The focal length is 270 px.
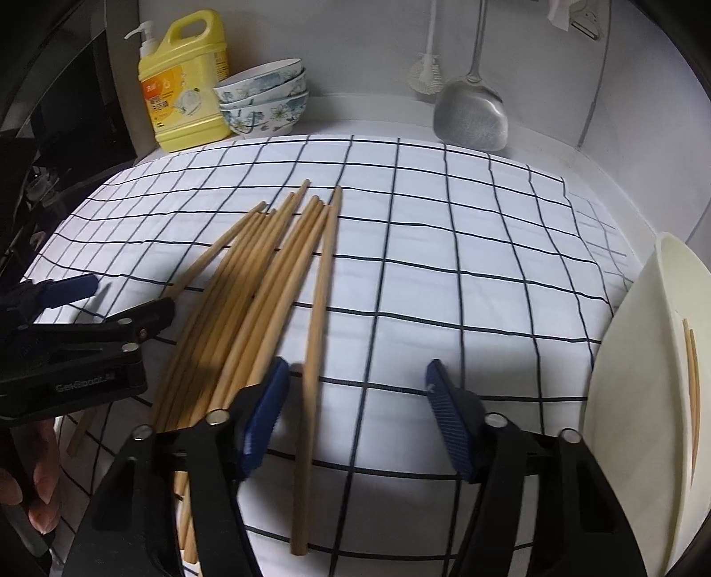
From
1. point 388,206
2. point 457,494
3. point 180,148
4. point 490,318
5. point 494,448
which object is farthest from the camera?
point 180,148

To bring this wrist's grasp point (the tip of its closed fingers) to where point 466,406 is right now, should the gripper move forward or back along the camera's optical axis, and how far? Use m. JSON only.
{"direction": "back", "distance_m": 0.049}

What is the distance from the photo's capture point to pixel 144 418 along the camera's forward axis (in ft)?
0.34

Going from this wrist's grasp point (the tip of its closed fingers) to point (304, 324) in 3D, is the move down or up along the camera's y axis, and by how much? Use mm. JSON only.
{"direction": "up", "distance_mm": 25}

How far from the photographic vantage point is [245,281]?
5.93 inches

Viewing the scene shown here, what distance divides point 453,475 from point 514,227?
186mm

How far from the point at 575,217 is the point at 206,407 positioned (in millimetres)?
334

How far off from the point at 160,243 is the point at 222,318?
0.11 meters

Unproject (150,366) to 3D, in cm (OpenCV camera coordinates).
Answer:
(-11.8, 3.6, 12.0)

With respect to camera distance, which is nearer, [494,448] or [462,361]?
[494,448]

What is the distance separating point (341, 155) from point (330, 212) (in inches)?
3.50

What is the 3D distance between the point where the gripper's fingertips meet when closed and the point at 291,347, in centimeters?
3.6

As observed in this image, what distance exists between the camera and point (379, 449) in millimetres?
103

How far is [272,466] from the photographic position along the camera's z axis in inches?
3.82

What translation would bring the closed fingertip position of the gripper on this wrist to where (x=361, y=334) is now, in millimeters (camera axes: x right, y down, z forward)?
(1, -21, 6)

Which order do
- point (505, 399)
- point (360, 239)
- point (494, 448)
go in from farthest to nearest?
1. point (360, 239)
2. point (505, 399)
3. point (494, 448)

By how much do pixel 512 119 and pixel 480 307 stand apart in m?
0.35

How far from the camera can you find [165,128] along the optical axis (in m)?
0.27

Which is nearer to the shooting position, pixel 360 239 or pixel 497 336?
pixel 497 336

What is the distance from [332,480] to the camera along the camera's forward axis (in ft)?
0.31

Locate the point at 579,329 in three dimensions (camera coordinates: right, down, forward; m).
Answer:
(0.144, 0.017, 0.133)

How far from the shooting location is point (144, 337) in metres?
0.11

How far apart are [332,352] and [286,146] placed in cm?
22.7

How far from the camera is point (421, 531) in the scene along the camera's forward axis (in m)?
0.08

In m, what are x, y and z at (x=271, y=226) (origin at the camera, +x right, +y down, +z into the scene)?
(-0.060, -0.054, 0.179)

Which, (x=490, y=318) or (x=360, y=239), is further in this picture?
(x=360, y=239)

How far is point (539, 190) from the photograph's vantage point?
0.701ft
